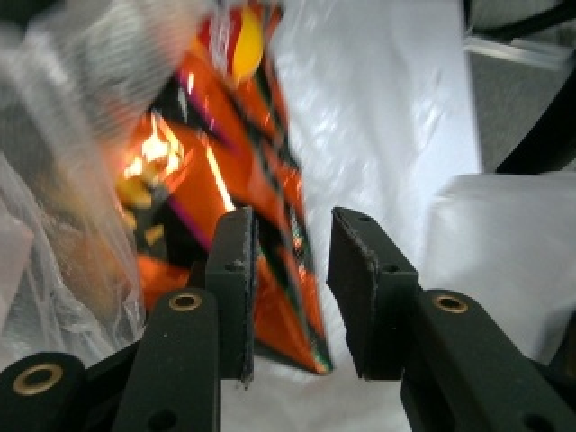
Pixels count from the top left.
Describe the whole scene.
Two dark gripper fingers with brass-coloured rings reach in from the bottom, with a shiny orange and black packet between and behind them. Clear crumpled plastic lies on the left, and pale, translucent plastic covers much of the white surface on the right. Grey flooring and some black parts show at the upper right.
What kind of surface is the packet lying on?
A white surface with pale plastic on it
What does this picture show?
A dark two-fingered gripper is held over a shiny orange and black packet surrounded by clear and whitish plastic.
how much deeper in the frame is the spot at column 360, row 146 than the spot at column 211, row 153
Measure in inches.
3.3 inches
